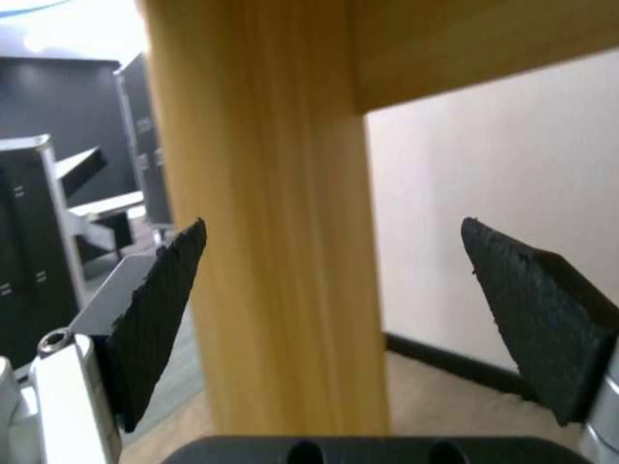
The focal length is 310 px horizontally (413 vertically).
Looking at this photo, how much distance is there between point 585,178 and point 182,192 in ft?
2.254

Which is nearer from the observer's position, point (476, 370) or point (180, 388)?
point (476, 370)

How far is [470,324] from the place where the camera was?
0.787m

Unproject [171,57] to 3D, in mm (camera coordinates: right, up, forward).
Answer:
(-129, 121, 292)

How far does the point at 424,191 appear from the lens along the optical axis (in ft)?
2.617

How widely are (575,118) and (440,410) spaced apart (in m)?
0.516

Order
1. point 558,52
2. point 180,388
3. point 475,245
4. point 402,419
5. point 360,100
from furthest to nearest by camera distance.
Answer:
point 180,388 → point 402,419 → point 360,100 → point 558,52 → point 475,245

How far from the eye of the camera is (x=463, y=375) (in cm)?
79.0

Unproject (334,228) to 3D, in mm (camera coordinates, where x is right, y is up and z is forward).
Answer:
(36, 2, 466)

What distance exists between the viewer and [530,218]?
645 millimetres

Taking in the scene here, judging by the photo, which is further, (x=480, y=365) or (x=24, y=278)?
(x=24, y=278)

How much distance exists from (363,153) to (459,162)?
33.0 cm

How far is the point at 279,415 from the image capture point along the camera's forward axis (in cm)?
40.1

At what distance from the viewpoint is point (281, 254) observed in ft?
1.295

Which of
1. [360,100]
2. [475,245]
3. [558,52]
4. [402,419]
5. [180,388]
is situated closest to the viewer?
[475,245]

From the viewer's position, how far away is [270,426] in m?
0.390

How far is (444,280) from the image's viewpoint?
0.808m

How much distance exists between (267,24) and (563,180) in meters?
0.591

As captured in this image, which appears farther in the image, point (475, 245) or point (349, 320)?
point (349, 320)

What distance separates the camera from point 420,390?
76.9 cm

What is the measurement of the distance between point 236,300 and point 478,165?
23.35 inches

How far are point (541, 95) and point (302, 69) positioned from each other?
0.486 meters

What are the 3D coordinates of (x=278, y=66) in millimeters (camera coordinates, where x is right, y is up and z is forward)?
(-39, 150, 383)
